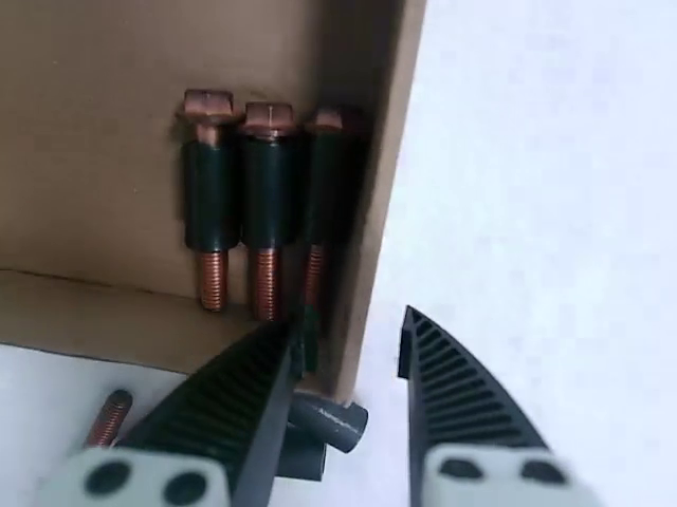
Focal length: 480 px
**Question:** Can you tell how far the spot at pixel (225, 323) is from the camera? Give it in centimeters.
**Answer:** Looks like 16.0 cm.

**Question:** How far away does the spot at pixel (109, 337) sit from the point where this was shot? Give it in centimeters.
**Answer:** About 14.3 cm.

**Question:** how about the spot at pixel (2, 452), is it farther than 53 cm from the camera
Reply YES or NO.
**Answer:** NO

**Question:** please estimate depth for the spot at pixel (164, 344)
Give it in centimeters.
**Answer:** Depth: 14.3 cm.

